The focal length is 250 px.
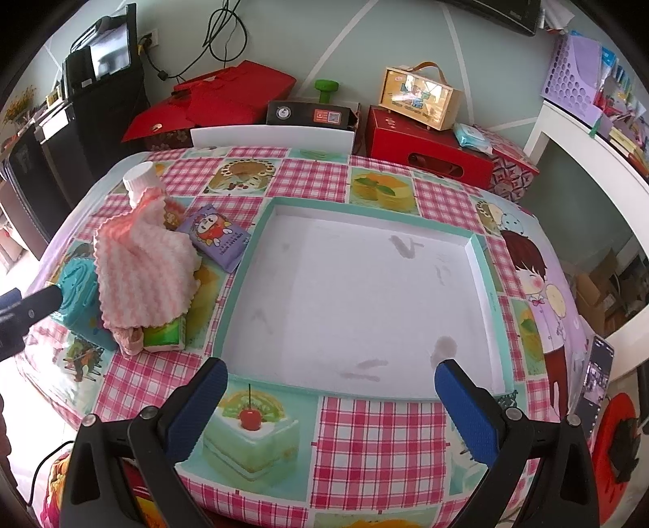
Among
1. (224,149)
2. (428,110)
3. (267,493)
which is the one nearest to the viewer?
(267,493)

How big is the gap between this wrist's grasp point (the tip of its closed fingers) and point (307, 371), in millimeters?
104

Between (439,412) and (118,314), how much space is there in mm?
323

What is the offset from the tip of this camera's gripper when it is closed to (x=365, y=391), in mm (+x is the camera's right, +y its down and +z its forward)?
(33, 61, 87)

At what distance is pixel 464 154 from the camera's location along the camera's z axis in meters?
0.493

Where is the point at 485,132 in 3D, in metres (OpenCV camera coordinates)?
(0.494, -0.485, 0.559)

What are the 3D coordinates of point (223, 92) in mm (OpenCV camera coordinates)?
(-251, -459, 419)

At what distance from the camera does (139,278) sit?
20.0 cm

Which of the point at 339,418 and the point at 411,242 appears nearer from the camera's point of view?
the point at 339,418

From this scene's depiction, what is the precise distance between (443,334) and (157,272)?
0.316 m

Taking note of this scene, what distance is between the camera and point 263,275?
277mm

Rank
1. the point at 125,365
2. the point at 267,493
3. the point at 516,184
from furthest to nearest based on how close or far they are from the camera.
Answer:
the point at 516,184 → the point at 125,365 → the point at 267,493

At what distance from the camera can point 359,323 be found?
25.3cm

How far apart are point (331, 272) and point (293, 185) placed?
188 mm

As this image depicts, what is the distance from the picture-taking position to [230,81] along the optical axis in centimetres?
44.7

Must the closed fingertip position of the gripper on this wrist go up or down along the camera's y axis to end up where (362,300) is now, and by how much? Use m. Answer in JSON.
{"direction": "up", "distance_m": 0.021}

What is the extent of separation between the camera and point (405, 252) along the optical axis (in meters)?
0.317

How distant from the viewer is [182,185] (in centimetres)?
37.7

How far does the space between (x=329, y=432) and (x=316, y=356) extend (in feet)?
0.241

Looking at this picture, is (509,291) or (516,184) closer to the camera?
(509,291)

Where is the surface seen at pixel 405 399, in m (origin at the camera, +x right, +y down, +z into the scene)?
(0.068, 0.101, 0.200)

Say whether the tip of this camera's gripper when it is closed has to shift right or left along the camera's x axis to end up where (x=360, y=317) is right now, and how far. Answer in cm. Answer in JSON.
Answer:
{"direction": "right", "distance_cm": 3.2}

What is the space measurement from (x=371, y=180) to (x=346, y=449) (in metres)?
0.404

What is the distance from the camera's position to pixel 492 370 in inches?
9.04

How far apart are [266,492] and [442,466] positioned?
0.162 metres

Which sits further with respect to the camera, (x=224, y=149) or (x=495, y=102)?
(x=495, y=102)

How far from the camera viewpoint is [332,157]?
0.442m
